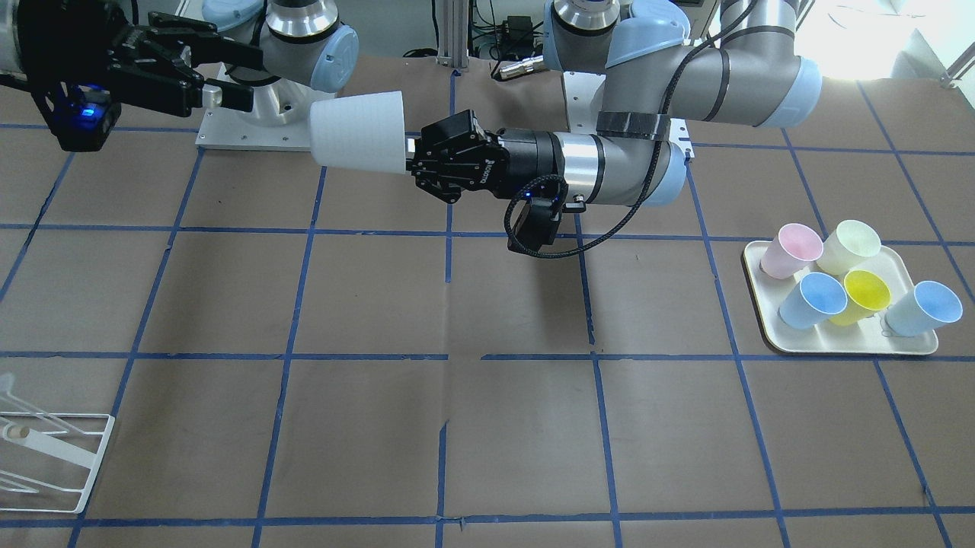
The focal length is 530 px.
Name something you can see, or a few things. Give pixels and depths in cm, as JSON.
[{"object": "white wire cup rack", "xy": [49, 461], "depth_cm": 74.4}]
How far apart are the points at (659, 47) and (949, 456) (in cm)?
78.2
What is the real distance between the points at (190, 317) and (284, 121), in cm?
43.4
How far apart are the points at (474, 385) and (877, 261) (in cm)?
77.5
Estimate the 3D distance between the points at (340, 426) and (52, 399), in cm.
42.7
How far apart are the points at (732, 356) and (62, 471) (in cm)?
101.4
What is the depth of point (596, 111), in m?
1.108
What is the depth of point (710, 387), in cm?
84.7
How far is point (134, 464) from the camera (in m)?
0.745
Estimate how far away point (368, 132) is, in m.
0.477
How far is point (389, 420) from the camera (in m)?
0.796
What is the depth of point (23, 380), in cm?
79.5
